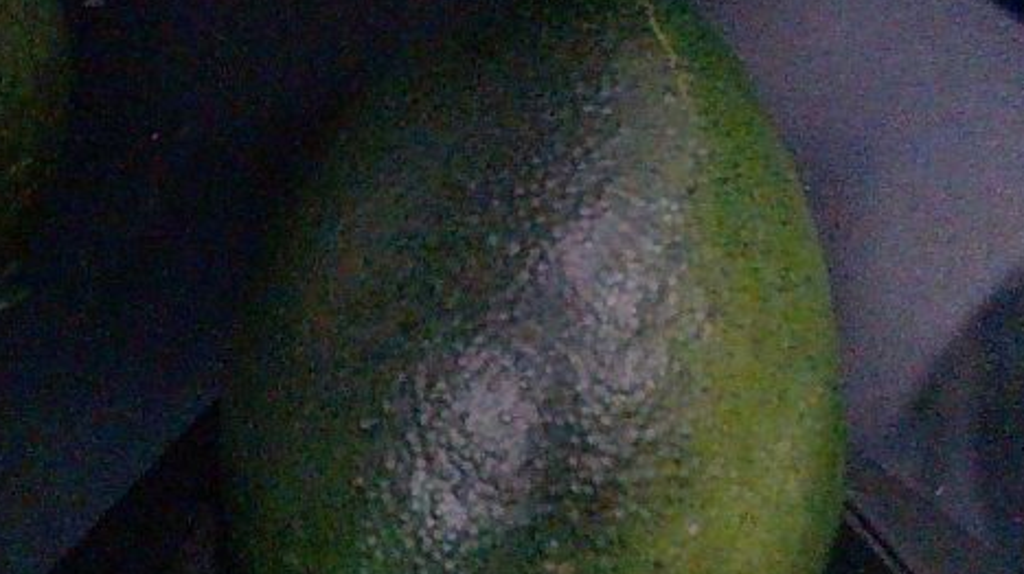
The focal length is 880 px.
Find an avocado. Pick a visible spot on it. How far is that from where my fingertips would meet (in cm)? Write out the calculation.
Where the fingertips would meet: pixel (477, 403), depth ≈ 10.0 cm
Avocado: pixel (538, 373), depth ≈ 6.3 cm
Ahead = object depth - fingertip depth = 6.3 - 10.0 = -3.7 cm
Right of the fingertips ≈ 0.1 cm
Down from the fingertips ≈ -1.1 cm
Distance = √(ahead² + right² + down²) = √((-3.7)² + 0.1² + (-1.1)²) = 3.9 cm
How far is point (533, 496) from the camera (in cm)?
6.2
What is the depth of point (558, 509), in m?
0.06
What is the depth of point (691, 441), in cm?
6.3
